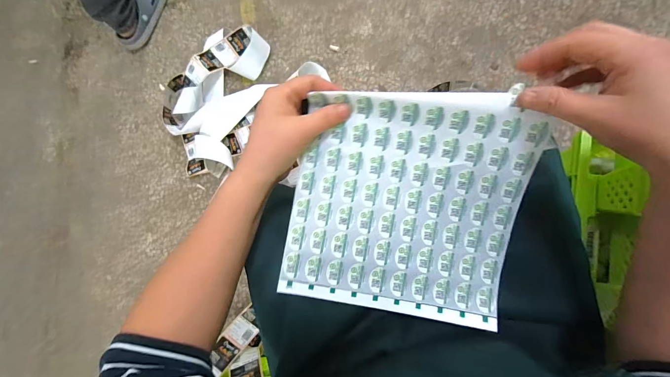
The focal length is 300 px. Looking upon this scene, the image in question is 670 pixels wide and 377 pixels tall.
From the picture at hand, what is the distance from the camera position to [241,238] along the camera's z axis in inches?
11.14

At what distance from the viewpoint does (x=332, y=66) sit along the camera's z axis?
0.78m

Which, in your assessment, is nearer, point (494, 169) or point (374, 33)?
point (494, 169)

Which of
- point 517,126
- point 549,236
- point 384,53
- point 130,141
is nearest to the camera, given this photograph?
point 517,126

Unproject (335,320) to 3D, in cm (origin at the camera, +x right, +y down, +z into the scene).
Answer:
(0.0, 12.8, 29.2)

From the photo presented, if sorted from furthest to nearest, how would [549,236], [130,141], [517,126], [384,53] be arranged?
[130,141] > [384,53] > [549,236] > [517,126]

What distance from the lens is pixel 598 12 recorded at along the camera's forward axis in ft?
2.24

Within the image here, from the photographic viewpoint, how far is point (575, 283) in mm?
302

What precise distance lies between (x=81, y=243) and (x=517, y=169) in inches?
41.41

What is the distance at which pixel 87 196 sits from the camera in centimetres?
85.3

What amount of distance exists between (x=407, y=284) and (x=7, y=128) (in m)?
1.24

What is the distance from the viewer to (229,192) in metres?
0.27

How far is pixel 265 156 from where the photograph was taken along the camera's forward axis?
0.27 m

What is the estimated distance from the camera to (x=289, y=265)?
0.964 ft

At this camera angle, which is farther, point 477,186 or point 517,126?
point 477,186

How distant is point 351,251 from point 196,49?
826 millimetres

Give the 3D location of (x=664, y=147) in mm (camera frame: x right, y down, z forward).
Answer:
(200, -25, 184)

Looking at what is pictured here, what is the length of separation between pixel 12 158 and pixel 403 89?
1139mm

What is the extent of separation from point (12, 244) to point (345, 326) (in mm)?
1099

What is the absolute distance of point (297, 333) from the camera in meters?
0.30

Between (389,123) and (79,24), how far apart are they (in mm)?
1109

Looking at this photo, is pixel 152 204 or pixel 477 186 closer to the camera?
pixel 477 186

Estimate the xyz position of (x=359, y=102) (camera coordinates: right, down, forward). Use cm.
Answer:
(2.2, -7.8, 27.6)
